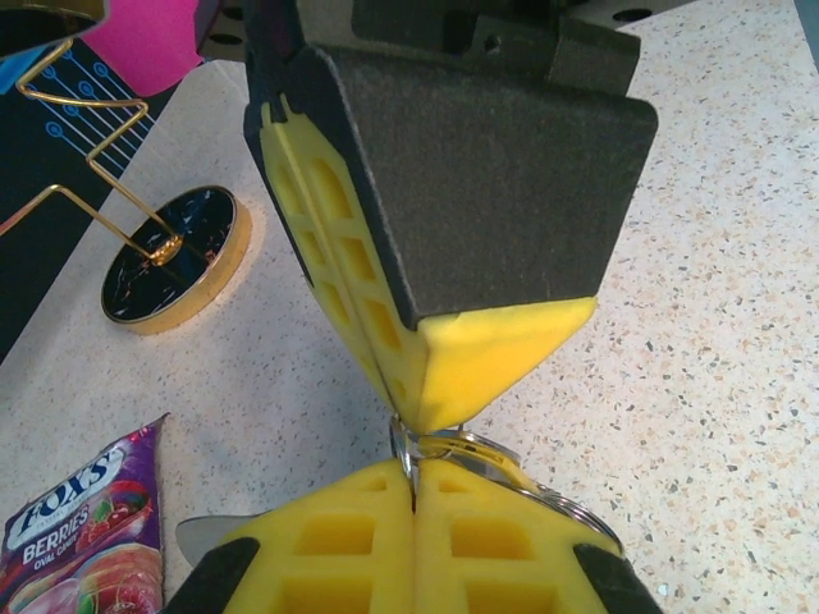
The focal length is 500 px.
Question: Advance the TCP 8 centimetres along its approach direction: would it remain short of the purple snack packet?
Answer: Yes

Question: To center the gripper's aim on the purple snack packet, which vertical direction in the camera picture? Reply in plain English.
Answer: Direction: down.

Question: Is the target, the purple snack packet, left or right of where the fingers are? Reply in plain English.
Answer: Left, I think.

